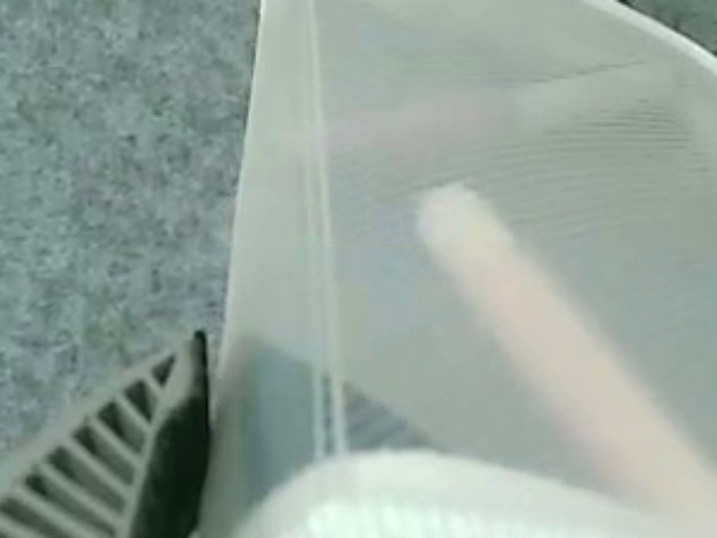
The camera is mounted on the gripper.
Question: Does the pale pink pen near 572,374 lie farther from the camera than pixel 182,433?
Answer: yes

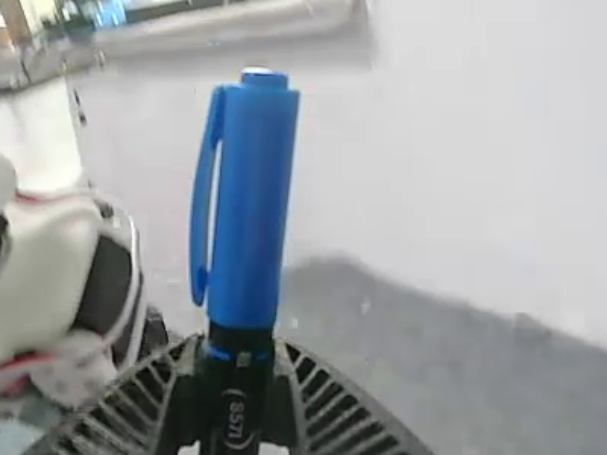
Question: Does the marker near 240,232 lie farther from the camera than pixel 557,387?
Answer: no

